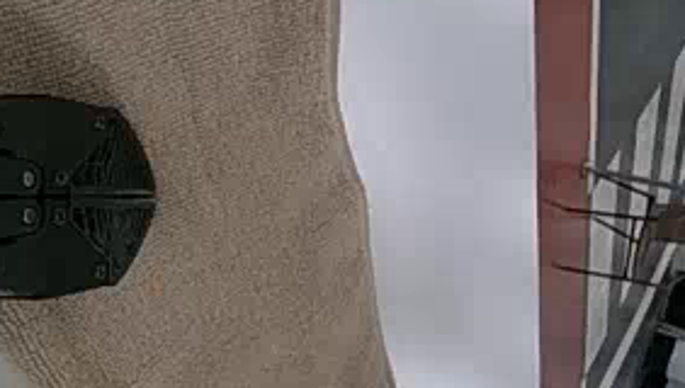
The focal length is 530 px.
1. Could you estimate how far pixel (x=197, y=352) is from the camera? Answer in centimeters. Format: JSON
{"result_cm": 24.7}
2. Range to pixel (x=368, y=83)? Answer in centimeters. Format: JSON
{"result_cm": 30.3}
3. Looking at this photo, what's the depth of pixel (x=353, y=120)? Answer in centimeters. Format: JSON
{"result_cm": 30.1}
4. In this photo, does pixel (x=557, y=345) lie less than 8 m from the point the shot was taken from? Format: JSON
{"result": true}
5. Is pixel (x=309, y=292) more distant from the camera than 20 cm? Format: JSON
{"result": true}
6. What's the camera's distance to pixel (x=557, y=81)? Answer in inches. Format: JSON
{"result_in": 108.2}
